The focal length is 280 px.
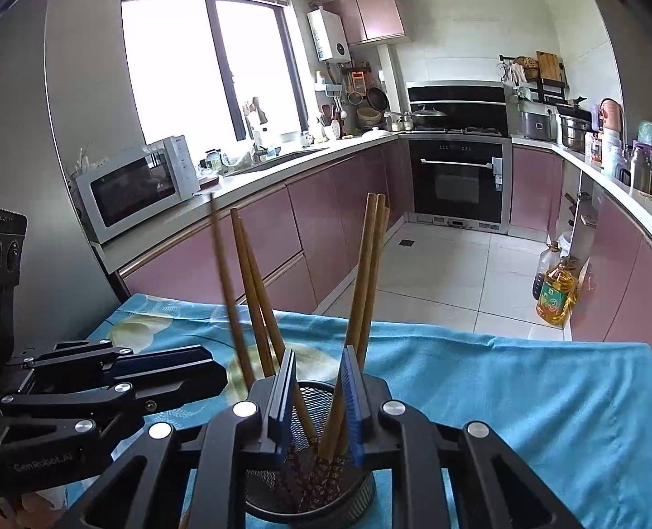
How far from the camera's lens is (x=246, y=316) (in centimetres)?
37.2

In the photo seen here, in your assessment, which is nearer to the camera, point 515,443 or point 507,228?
point 515,443

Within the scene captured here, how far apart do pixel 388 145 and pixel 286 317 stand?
196.3 centimetres

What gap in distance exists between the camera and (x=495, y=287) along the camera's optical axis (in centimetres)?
144.5

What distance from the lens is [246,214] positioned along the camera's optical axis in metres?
0.96

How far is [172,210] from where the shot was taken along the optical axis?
2.829 ft

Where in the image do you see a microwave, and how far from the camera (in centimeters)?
(133,193), 75.1 centimeters

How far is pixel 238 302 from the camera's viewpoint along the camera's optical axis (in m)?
0.98

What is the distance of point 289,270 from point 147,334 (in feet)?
2.71

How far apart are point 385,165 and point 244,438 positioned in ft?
6.83

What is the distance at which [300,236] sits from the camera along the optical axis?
1239 mm

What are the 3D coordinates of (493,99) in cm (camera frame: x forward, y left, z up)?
(175.9, -144.3, 146.2)

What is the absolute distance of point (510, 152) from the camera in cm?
159.8

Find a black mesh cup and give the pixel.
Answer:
[261,482]

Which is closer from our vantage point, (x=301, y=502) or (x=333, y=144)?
(x=301, y=502)

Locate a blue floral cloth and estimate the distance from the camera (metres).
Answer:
(496,405), 0.199 metres

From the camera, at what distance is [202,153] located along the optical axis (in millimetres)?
1470

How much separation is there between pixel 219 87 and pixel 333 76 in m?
1.13

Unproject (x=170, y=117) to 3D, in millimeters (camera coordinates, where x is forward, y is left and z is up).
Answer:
(1221, 856, 852)

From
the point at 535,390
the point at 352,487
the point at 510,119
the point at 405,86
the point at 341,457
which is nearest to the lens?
the point at 352,487
